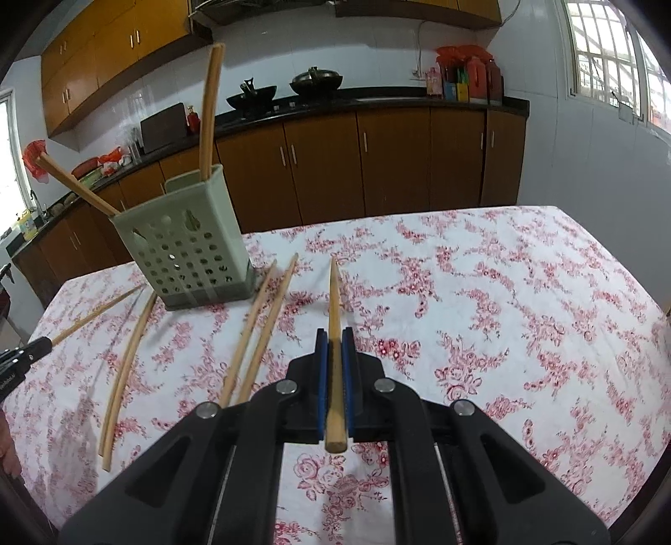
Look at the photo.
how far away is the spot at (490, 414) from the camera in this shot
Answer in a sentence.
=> The camera is 0.15 m from the spot at (490, 414).
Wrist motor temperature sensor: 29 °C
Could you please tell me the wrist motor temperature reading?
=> The wrist motor temperature reading is 29 °C.
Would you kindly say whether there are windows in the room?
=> Yes, there are
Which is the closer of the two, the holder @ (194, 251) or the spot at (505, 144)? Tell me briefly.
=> The holder @ (194, 251), it seems.
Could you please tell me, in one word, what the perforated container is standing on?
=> Tablecloth
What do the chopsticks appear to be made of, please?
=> Wood or bamboo
